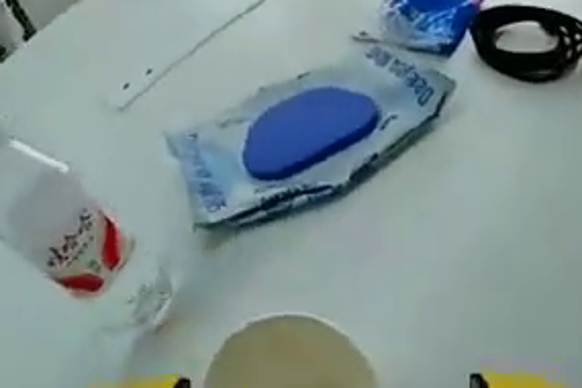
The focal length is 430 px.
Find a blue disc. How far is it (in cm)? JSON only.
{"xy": [319, 121], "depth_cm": 33.3}
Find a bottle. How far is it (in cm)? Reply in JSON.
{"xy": [41, 213], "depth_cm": 17.0}
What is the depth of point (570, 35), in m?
0.332
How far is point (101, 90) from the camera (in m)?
0.482
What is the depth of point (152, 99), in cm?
43.4
